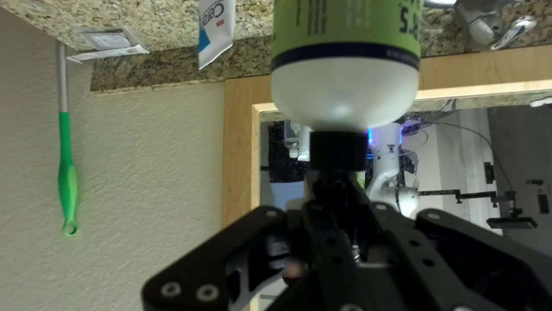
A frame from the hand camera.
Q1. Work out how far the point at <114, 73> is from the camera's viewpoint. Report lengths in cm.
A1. approx. 67.7 centimetres

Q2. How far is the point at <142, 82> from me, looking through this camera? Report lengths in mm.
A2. approx. 656 millimetres

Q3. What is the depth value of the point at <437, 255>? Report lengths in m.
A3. approx. 0.092 metres

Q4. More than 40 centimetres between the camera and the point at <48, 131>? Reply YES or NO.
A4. YES

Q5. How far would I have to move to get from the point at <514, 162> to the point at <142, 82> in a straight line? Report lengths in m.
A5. approx. 1.859 metres

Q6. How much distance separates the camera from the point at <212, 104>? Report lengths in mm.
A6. approx. 618 millimetres

